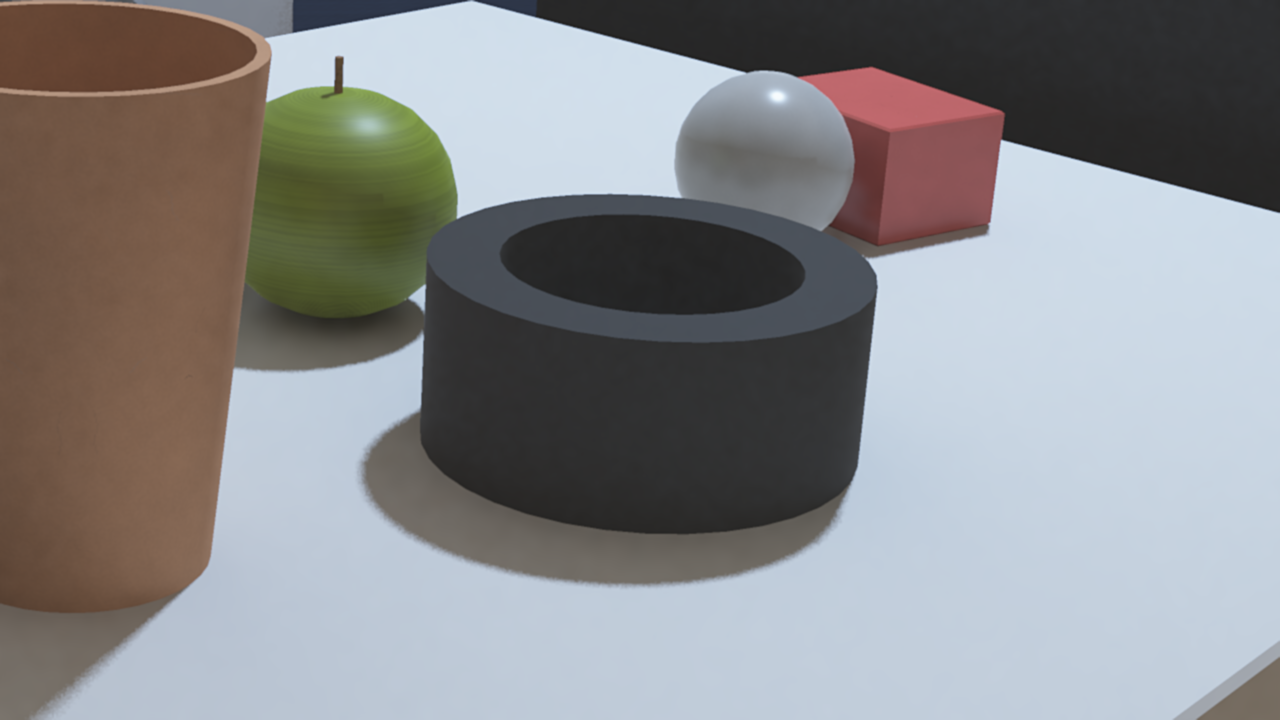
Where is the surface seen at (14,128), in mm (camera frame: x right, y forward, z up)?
(-118, 448, 44)

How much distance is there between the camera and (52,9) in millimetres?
514

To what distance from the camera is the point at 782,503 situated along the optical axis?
1.846 feet

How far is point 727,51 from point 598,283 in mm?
438

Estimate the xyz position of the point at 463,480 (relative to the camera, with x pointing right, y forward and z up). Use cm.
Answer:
(-4.2, 56.9, -2.9)

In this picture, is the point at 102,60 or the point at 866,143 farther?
the point at 866,143

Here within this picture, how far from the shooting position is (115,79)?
1.706 feet

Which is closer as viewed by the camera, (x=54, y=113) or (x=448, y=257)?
(x=54, y=113)

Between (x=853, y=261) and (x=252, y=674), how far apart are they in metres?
0.20

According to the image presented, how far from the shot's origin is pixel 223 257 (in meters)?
0.48

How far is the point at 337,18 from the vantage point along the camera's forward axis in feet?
10.16

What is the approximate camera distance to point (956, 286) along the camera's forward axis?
2.415 feet

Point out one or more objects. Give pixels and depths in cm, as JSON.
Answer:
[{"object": "box", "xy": [913, 157], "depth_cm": 76.4}]

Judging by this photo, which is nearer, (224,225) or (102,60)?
(224,225)

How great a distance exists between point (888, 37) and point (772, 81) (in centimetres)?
27.1

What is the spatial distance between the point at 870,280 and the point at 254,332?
179 mm

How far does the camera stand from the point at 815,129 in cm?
72.5

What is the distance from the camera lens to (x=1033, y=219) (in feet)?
2.65
